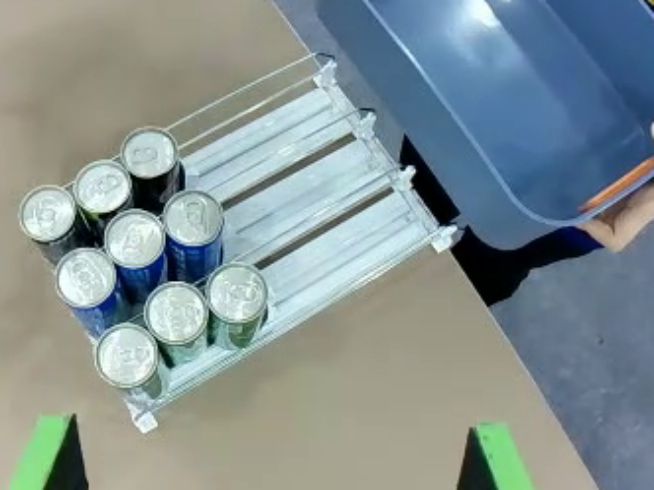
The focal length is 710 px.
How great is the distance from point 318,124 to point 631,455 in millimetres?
1372

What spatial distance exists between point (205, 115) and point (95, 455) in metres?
0.39

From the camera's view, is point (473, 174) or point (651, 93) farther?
point (651, 93)

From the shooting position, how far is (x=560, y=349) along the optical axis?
5.654 feet

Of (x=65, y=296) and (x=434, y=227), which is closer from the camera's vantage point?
(x=65, y=296)

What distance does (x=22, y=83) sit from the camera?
2.480 feet

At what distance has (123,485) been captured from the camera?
0.64 meters

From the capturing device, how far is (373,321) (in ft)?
2.39

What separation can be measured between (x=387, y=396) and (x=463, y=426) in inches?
3.45

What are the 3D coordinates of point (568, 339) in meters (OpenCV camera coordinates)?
(0.617, 0.239, 1.733)

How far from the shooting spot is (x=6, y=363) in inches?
25.91

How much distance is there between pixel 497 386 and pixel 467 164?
320 millimetres

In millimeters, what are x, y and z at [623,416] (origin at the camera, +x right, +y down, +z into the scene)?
(773, 439, 1699)

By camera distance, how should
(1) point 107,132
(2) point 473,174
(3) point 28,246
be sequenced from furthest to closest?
(1) point 107,132, (3) point 28,246, (2) point 473,174

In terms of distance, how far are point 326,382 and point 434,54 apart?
0.34 meters

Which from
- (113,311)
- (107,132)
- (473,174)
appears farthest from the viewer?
(107,132)

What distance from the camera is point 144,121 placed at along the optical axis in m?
0.76

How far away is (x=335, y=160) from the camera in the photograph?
2.538 feet

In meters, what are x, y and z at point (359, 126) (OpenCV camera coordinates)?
(0.037, -0.131, 0.786)

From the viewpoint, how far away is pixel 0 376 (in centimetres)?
65.3

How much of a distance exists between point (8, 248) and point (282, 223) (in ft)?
0.96

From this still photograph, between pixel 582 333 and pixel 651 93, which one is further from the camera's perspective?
pixel 582 333

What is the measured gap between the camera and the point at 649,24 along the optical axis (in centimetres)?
50.3
